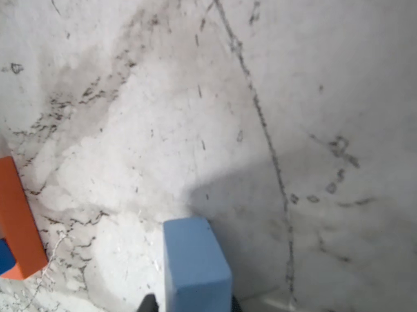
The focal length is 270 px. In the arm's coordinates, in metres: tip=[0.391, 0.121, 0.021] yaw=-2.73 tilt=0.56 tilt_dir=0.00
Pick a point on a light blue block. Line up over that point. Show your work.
Light blue block: at (192, 254)
Spot straight below the gripper: (199, 294)
Offset right in the image ≈ 0.007 m (as if seen from straight overhead; perspective puts the point's pixel left of the landing spot)
Offset up in the image ≈ 0.028 m
Image right, in the arm's axes = (cos(yaw), sin(yaw)) = (cos(-2.73), sin(-2.73)) = (-0.916, -0.400)
Image up, in the arm's axes = (-sin(yaw), cos(yaw)) = (0.400, -0.916)
Move = offset right * image right + offset up * image up = 0.007 * (-0.916, -0.400) + 0.028 * (0.400, -0.916) = (0.005, -0.028) m
Target = tip + move = (0.391, 0.121) + (0.005, -0.028) = (0.396, 0.093) m
Distance to move = sqrt(0.005^2 + (-0.028)^2) = 0.028 m
Lined up before moving (within 0.02 m)? 0.028 >= 0.02, so no
